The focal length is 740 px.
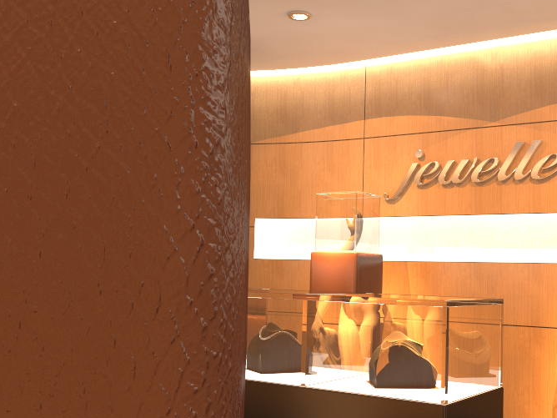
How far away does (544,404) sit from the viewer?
5.73 meters

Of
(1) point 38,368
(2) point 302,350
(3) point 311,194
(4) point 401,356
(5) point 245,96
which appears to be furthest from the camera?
(3) point 311,194

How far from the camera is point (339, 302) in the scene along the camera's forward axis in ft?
9.50

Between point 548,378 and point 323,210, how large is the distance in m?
2.27

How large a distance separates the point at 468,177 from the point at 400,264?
3.24 ft

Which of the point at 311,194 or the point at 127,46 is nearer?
the point at 127,46

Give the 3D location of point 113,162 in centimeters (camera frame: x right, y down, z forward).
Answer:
(-6, -2, 26)

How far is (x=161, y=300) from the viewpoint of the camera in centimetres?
26

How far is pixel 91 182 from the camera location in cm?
26

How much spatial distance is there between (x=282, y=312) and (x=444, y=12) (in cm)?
341

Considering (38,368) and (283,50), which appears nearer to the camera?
(38,368)

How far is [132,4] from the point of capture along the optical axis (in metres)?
0.27

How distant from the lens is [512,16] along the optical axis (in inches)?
221

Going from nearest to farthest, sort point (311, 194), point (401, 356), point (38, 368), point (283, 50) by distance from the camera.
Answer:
point (38, 368) < point (401, 356) < point (283, 50) < point (311, 194)

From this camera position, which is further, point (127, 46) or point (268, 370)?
point (268, 370)

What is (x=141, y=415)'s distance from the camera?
256 millimetres

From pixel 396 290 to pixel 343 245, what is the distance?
863mm

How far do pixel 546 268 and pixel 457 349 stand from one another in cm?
347

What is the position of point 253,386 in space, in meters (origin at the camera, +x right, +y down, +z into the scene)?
(-0.11, 0.75, 3.10)

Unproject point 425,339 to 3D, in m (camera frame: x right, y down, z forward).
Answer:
(0.54, 0.48, 2.66)

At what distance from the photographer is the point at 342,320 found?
288 centimetres

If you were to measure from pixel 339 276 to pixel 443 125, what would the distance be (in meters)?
1.67

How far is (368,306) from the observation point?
2815mm
